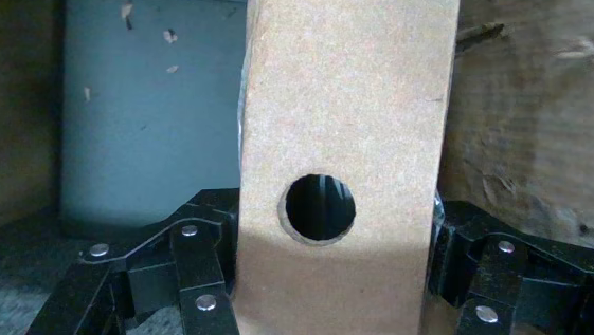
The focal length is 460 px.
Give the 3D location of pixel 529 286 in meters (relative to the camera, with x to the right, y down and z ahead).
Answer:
(0.053, 0.027, 0.105)

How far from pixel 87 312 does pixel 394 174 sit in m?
0.08

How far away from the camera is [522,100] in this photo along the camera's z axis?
0.483 ft

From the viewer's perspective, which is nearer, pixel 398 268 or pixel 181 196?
pixel 398 268

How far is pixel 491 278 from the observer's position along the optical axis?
9.9cm

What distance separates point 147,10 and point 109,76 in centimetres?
5.3

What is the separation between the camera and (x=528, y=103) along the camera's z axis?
0.474 ft

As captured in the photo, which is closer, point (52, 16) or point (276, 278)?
point (276, 278)

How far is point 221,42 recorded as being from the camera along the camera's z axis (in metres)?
0.31

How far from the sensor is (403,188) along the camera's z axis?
0.12 meters

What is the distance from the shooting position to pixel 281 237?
122 mm

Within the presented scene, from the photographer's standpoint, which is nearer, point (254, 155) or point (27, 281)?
point (254, 155)

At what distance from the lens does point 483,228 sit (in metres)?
0.12

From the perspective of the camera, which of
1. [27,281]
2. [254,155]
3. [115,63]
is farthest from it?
[115,63]

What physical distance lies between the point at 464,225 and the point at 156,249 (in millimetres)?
81

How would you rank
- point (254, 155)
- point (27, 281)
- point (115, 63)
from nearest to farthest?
1. point (254, 155)
2. point (27, 281)
3. point (115, 63)

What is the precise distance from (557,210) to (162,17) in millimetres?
268

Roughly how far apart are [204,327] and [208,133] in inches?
10.06

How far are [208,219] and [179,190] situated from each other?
224mm

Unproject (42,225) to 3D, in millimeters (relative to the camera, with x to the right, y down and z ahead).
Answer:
(-191, 44, 342)

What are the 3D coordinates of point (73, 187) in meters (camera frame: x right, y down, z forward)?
(-0.162, 0.015, 0.332)

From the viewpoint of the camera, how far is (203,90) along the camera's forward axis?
0.32 metres

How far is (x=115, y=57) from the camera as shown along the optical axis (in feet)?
1.04
